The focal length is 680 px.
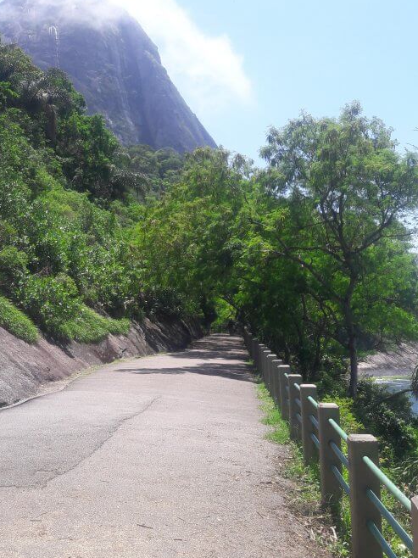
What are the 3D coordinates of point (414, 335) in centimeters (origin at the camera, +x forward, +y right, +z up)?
(2714, 796, -217)

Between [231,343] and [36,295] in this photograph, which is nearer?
[36,295]

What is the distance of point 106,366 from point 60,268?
375cm

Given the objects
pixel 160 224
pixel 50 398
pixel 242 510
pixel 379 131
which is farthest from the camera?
pixel 160 224

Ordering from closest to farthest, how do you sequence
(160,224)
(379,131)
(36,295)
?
1. (36,295)
2. (379,131)
3. (160,224)

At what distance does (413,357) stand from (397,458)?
5041cm

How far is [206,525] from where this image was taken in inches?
229

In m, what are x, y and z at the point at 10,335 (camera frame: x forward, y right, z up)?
(15.42, -4.51, -1.28)

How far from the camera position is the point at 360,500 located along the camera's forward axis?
5.12m

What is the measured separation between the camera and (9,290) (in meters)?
18.1

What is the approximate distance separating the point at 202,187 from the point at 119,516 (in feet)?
84.2

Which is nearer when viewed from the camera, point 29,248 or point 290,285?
point 29,248

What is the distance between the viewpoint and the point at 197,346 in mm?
42886

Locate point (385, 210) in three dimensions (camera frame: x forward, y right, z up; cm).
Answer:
(2259, 577, 225)

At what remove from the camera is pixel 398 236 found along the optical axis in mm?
24203

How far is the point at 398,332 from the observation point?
1085 inches

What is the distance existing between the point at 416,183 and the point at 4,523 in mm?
18673

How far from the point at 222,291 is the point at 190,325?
17.5 m

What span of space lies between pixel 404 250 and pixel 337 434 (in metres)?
20.4

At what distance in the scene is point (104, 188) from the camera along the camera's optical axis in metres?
56.5

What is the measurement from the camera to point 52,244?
22312 mm

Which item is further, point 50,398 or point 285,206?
point 285,206

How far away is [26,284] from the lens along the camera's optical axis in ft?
60.5
